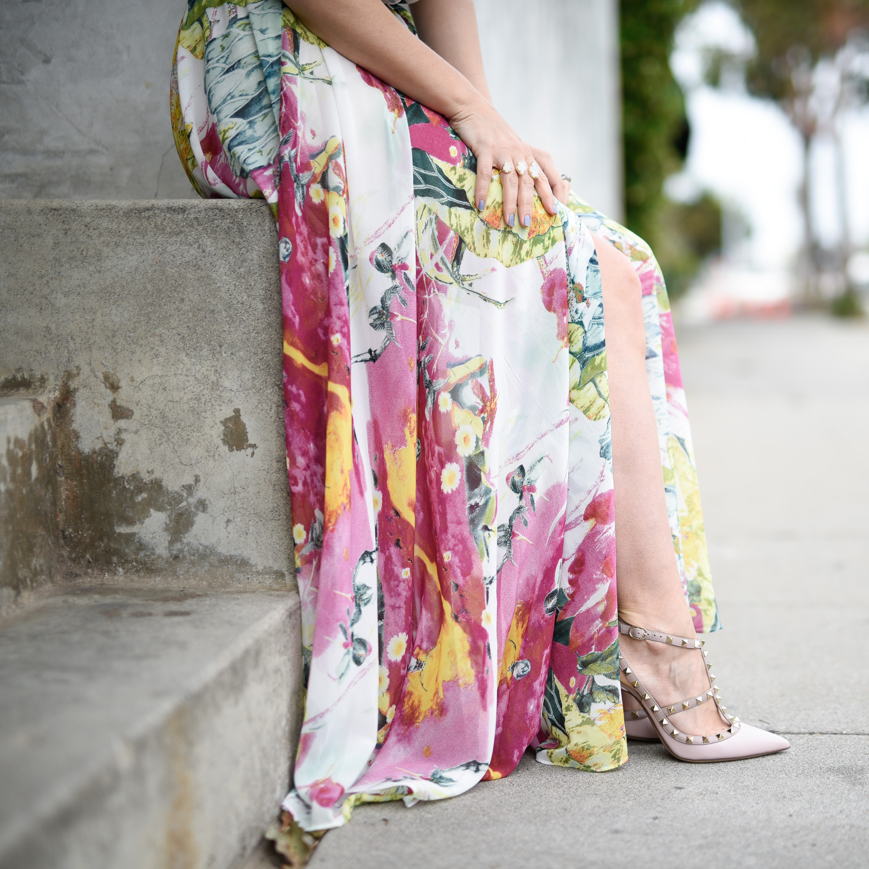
camera range to the nude studded heel at x=669, y=733:
117.1cm
breadth of the nude studded heel at x=669, y=733:
7.9cm
